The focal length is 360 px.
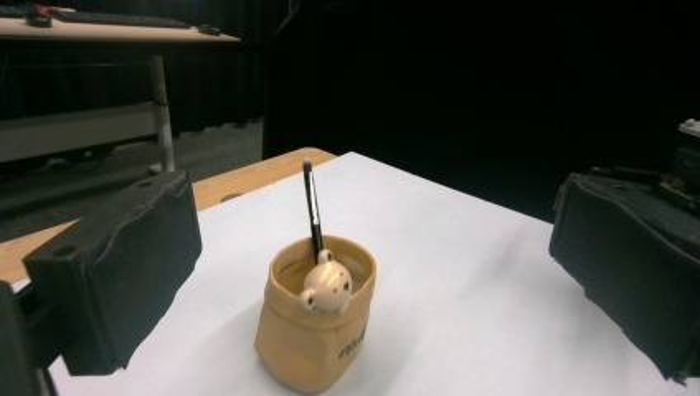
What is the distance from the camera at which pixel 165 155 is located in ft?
5.512

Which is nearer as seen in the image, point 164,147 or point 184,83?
point 164,147

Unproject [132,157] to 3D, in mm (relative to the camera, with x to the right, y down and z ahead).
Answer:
(-1208, -227, 1981)

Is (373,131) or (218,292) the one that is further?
(373,131)

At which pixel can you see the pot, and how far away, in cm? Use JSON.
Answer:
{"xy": [316, 322], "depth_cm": 21.6}

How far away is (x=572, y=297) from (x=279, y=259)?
318mm

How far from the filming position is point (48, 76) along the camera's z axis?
155.8cm

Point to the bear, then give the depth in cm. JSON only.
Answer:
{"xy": [324, 287], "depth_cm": 19.7}

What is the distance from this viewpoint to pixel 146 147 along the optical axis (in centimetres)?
212.3

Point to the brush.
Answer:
(312, 207)

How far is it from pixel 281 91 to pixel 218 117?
3.805 feet

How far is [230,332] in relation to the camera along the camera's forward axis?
11.06 inches

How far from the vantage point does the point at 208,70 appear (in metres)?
2.222

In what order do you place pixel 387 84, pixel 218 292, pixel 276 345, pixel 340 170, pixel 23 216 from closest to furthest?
1. pixel 276 345
2. pixel 218 292
3. pixel 340 170
4. pixel 387 84
5. pixel 23 216

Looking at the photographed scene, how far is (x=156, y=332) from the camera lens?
0.272 m

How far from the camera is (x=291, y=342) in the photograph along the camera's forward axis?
226 millimetres

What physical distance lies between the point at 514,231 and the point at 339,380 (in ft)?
1.098

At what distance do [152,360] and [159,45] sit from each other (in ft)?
3.464

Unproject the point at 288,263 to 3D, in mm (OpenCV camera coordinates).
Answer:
(-45, 47, 259)

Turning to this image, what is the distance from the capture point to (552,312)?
0.352 meters
